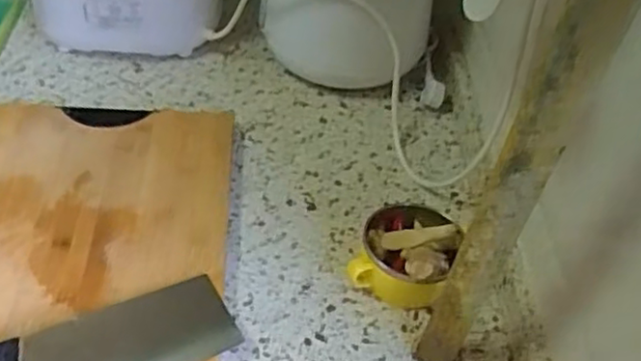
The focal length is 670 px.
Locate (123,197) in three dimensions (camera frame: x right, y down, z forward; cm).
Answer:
(-20.0, 1.7, 66.7)

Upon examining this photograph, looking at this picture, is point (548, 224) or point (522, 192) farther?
point (548, 224)

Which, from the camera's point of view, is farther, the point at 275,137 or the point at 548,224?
the point at 275,137

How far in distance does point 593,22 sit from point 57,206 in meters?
0.506

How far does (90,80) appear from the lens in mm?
831

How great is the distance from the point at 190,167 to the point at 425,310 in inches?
10.87

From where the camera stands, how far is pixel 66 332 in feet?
2.405

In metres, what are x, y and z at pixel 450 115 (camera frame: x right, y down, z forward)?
(0.158, -0.078, 0.855)

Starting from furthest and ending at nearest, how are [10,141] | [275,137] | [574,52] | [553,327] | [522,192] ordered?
[275,137], [10,141], [553,327], [522,192], [574,52]

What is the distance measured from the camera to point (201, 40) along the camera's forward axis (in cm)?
89.3

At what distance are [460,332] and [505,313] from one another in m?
0.122

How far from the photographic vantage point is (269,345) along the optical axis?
0.588 metres

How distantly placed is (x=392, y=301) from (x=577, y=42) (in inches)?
13.50

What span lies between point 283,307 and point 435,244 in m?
0.158

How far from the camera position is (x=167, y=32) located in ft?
2.823

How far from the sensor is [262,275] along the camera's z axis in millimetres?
644

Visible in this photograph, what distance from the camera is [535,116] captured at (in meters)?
0.390

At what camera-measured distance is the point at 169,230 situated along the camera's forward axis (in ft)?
2.084

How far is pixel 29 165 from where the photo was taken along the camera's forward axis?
27.05 inches

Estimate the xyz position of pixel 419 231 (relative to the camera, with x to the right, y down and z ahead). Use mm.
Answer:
(91, 48, 636)

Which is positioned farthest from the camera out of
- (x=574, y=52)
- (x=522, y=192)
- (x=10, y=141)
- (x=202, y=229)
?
(x=10, y=141)

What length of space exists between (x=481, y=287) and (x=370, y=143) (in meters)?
0.334

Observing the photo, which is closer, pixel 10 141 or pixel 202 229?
pixel 202 229
